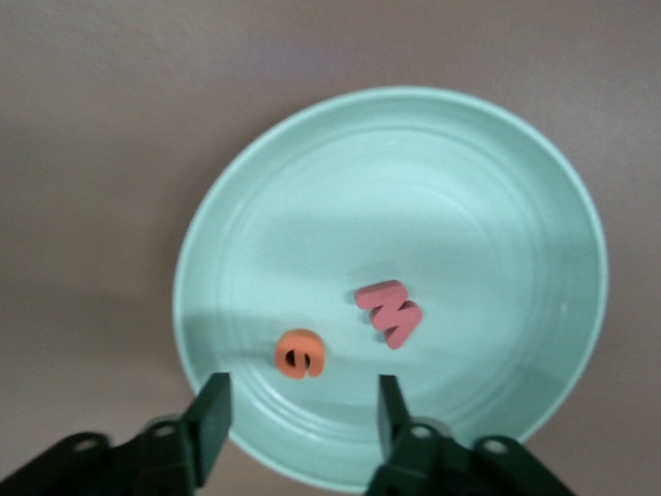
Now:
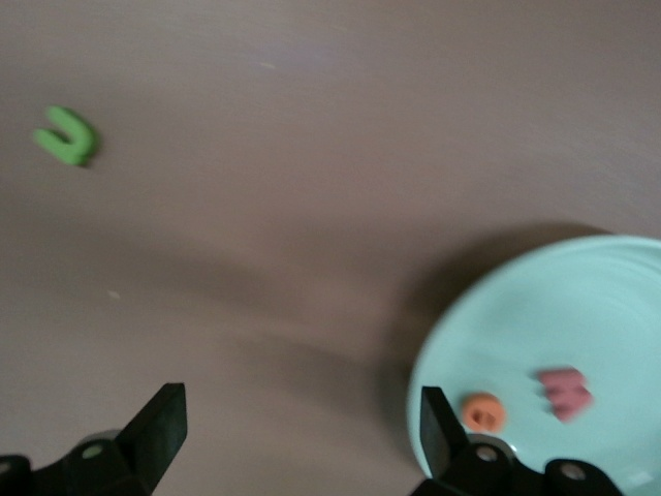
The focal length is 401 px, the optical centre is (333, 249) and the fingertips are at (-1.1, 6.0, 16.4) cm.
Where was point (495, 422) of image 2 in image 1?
[314, 361]
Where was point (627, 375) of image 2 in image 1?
[458, 278]
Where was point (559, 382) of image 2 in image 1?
[381, 301]
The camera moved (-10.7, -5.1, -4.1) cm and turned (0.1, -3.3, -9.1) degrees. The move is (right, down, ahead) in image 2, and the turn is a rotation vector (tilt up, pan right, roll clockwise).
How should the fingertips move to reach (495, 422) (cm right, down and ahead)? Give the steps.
In image 1: (314, 361)
Lens distortion: small
Corrected for the turn = (314, 361) rotated by (-0.1, 3.3, 9.1) degrees = (320, 359)
Disparity in x = 320 - 495 = -175 px
Pixels from centre = 320 - 333 = -13 px
Depth = (focal length * move right - pixels from centre * move ahead) / disparity = (401 * (-10.7) - (-13) * (-4.1)) / (-175) = (-4290.7 - 53.3) / (-175) = -4344 / (-175) = 24.8 cm
Right of the camera = (x - centre x) * depth / focal length = (495 - 333) * 24.8 / 401 = 10.0 cm
Down from the camera = (y - centre y) * depth / focal length = (422 - 249) * 24.8 / 401 = 10.7 cm
Offset = (right, down, depth) - fingertips = (10.0, 10.7, 24.8) - (-1.1, 6.0, 16.4) = (11.1, 4.7, 8.4) cm
Would the fingertips close on that exact spot? no
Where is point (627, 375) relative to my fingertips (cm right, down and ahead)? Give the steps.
In image 1: (458, 278)
Lens distortion: small
Corrected for the turn = (458, 278) rotated by (-0.1, 3.3, 9.1) degrees = (477, 301)
Disparity in x = 477 - 627 = -150 px
Pixels from centre = 477 - 333 = 144 px
Depth = (focal length * move right - pixels from centre * move ahead) / disparity = (401 * (-10.7) - 144 * (-4.1)) / (-150) = (-4290.7 - (-590.4)) / (-150) = -3700.3 / (-150) = 24.7 cm
Right of the camera ~ 18.4 cm
Down from the camera ~ 7.9 cm
Offset = (right, down, depth) - fingertips = (18.4, 7.9, 24.7) - (-1.1, 6.0, 16.4) = (19.5, 1.9, 8.3) cm
Would the fingertips close on that exact spot? no
